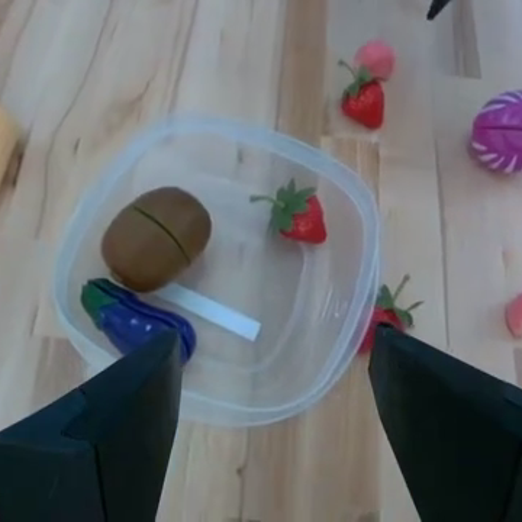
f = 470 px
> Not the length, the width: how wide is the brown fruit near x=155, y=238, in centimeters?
6.5
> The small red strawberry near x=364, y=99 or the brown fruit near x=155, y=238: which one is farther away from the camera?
small red strawberry
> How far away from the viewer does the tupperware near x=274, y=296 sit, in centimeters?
29.8
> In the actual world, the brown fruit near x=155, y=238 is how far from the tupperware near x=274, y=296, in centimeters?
8.7
